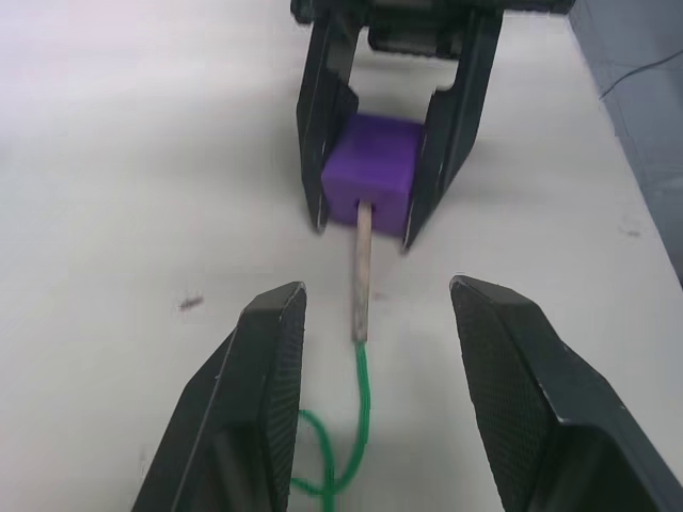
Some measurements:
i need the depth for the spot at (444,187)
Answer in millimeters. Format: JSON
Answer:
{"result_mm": 130}
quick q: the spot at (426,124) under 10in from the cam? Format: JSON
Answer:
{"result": true}
